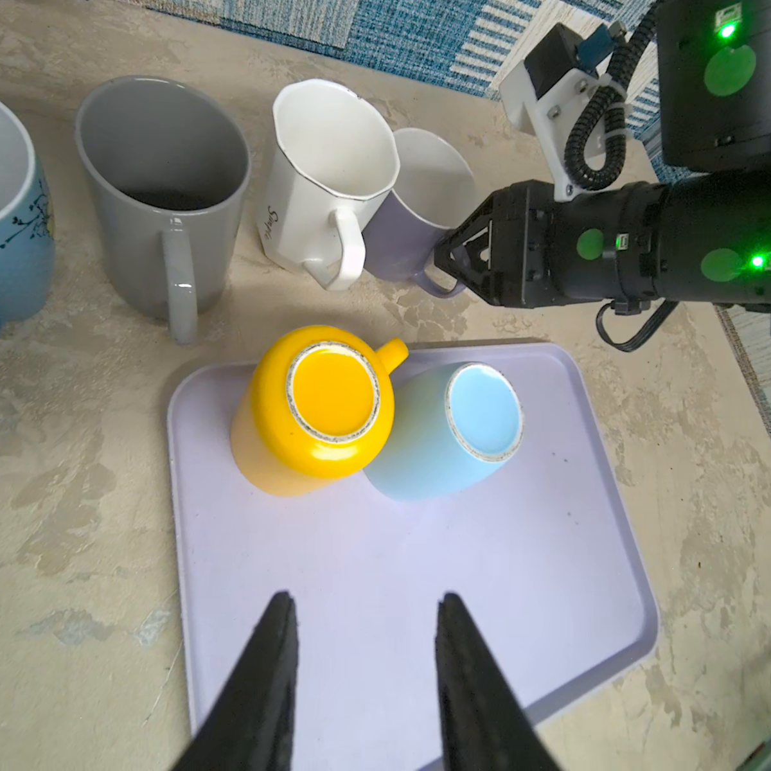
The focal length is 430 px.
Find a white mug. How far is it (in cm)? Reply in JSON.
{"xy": [335, 167], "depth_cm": 31.6}
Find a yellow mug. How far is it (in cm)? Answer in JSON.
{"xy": [313, 419], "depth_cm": 21.6}
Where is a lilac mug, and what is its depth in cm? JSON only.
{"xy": [434, 164], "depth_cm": 36.5}
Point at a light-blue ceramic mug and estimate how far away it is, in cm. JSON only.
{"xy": [455, 437], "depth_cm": 23.9}
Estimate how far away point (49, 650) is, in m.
0.224
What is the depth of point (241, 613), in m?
0.262
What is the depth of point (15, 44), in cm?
32.0
